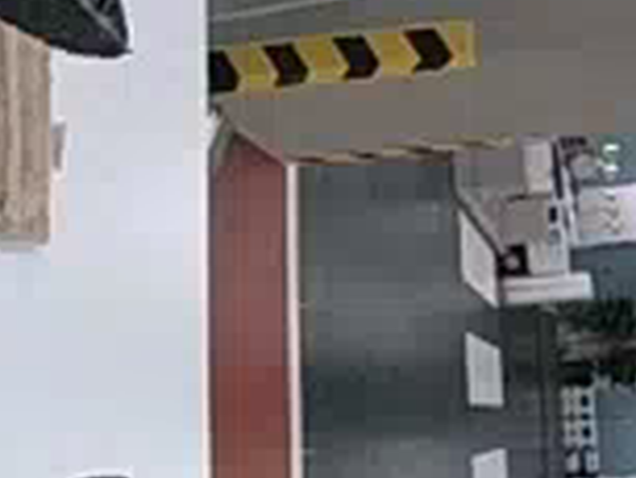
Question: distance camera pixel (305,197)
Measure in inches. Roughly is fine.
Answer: Pixel (305,197) sits about 140 inches away.

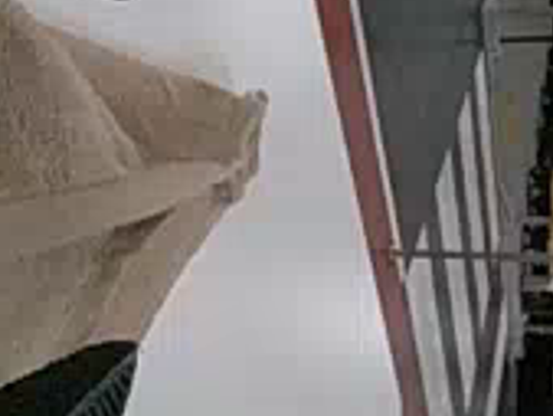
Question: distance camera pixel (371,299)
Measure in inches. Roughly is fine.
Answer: Pixel (371,299) sits about 30 inches away.

